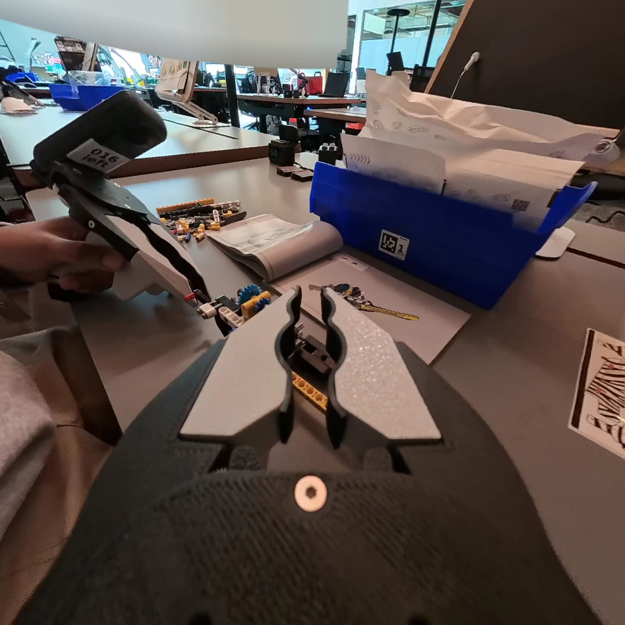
Query: Depth to the blue bin seen at (439, 236), please.
Result: 28.5 cm
Query: What's the distance from my viewpoint to pixel (77, 92)?
Result: 133.5 cm
Query: Camera-to-pixel (468, 68) range?
Result: 37.8 cm
Query: Depth-wise, how much farther is pixel (571, 76) than pixel (115, 382)?
Result: 10.1 cm
Query: How far would I have to move to get from pixel (468, 68) to the blue bin seen at (439, 236) in a straight line?
Result: 29.8 cm
Query: For this image, determine the depth of pixel (499, 377).
Result: 22.2 cm
Query: Roughly how far is pixel (571, 76) from pixel (77, 92) in the actual scene?
Result: 200.3 cm
Query: Estimate the distance from the camera to pixel (551, 499).
Result: 15.5 cm
